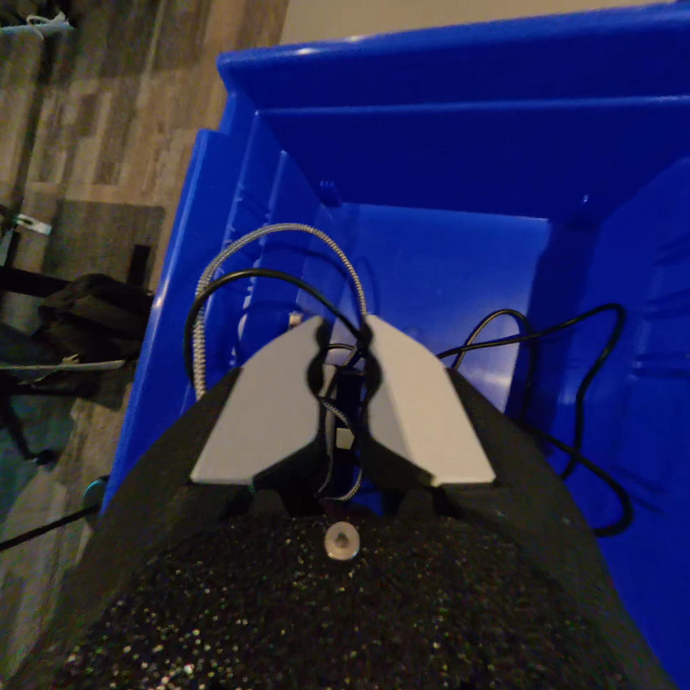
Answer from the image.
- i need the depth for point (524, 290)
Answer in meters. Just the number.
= 0.179
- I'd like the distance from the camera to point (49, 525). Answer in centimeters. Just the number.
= 112.1
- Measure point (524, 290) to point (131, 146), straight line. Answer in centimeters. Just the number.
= 199.1
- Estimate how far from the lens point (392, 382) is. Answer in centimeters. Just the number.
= 9.0
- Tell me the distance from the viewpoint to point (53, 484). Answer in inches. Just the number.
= 56.6
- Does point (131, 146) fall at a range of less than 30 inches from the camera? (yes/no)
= no
